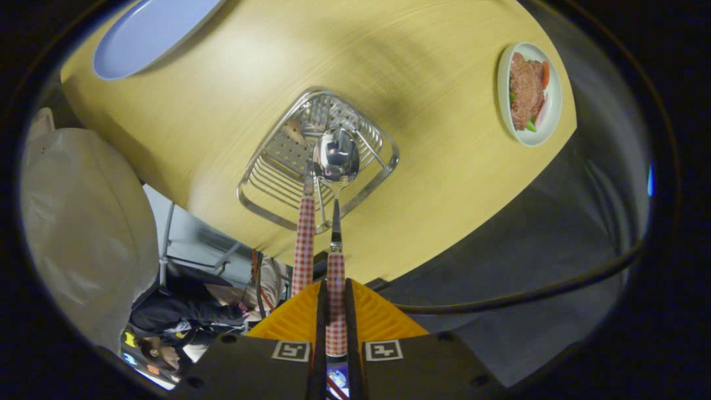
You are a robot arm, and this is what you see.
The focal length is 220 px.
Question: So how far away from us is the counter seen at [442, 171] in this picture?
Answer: 11 inches

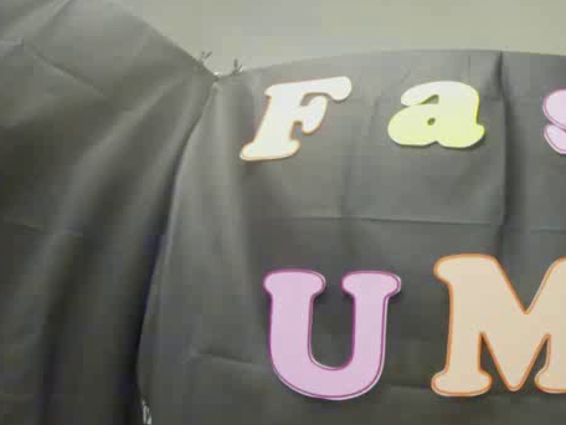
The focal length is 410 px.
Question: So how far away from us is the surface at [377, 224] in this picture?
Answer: 34 inches

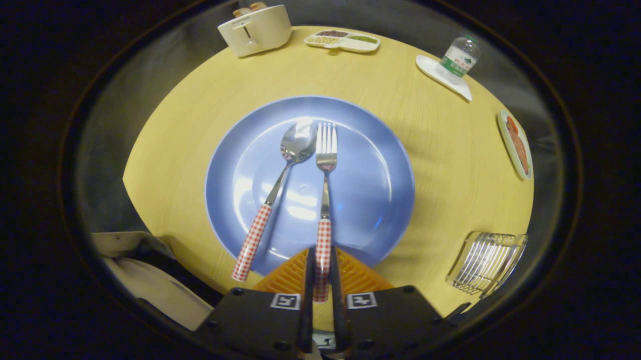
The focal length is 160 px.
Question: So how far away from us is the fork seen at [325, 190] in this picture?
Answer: 6 inches

